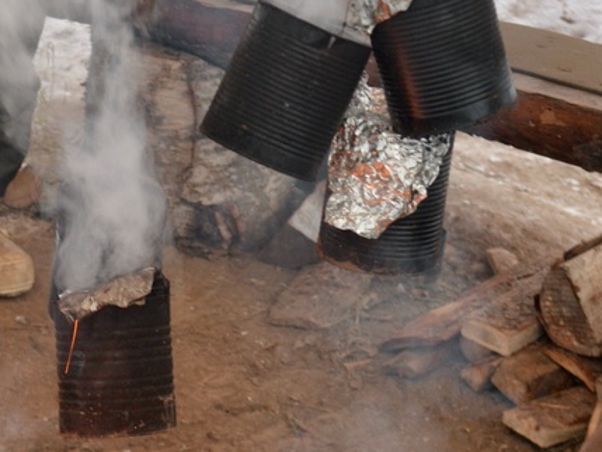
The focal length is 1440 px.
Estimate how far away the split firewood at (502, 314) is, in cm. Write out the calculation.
Opposite edges: (471, 343), (544, 274)
Physical size ≈ 30.2 cm
Size in the image = √((544 − 471)² + (343 − 274)²) = 100 px
Depth = focal length × physical size ÷ size in the image = 1440 × 30.2 ÷ 100 = 434.9 cm
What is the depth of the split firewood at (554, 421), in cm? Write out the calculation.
Opposite edges: (503, 425), (594, 396)
Physical size ≈ 26.6 cm
Size in the image = √((594 − 503)² + (425 − 396)²) = 96 px
Depth = focal length × physical size ÷ size in the image = 1440 × 26.6 ÷ 96 = 399.0 cm
